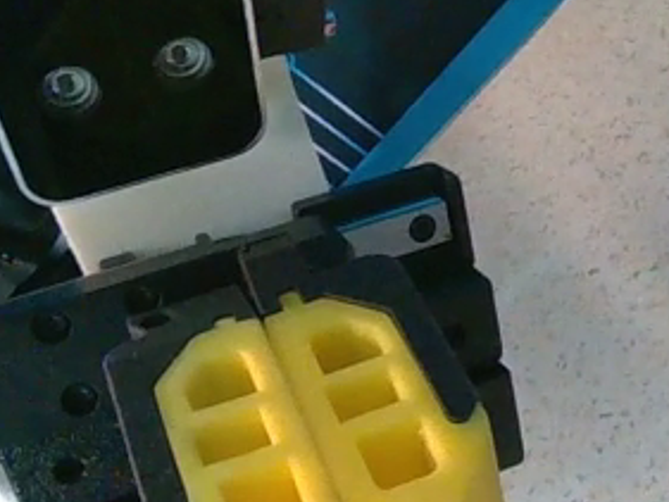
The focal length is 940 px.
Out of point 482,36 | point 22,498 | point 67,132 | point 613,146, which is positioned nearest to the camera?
point 67,132

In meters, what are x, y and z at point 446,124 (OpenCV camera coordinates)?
(0.077, -0.086, 0.634)

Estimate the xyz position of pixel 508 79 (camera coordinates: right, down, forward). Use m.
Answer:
(0.110, -0.108, 0.586)

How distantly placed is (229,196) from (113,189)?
0.027m

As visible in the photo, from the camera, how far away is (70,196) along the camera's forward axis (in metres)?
0.159

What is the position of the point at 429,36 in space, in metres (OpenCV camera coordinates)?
(0.069, -0.154, 0.671)

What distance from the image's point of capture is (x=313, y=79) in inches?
26.56

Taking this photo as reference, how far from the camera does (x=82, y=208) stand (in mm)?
169

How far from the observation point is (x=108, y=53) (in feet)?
0.473

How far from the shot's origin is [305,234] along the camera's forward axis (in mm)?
173

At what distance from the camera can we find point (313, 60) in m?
0.667

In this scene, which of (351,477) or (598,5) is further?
(598,5)

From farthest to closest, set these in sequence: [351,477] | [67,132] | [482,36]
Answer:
[482,36] → [67,132] → [351,477]

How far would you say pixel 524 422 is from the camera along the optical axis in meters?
0.418

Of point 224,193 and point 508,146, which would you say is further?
point 508,146

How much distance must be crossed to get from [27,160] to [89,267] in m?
0.034

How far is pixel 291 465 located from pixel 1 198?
0.126m

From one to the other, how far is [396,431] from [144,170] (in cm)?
6.3

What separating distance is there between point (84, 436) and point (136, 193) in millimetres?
46

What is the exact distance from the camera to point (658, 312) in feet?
1.279

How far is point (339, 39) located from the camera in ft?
2.170

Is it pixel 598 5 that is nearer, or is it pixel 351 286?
pixel 351 286

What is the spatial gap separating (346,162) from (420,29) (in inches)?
4.50
